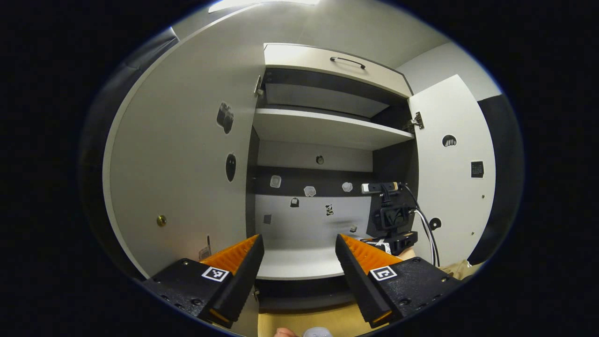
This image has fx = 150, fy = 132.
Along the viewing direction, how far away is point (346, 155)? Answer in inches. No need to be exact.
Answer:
It's roughly 24 in from the lens.
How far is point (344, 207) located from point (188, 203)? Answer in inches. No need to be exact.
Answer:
Close to 23 in.
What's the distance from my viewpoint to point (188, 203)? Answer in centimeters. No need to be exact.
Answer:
Its depth is about 9 cm.
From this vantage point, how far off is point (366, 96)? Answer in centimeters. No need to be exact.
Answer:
About 44 cm.
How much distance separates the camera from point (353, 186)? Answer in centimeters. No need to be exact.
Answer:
I'd say 60 cm.
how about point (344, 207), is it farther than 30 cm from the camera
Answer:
Yes.
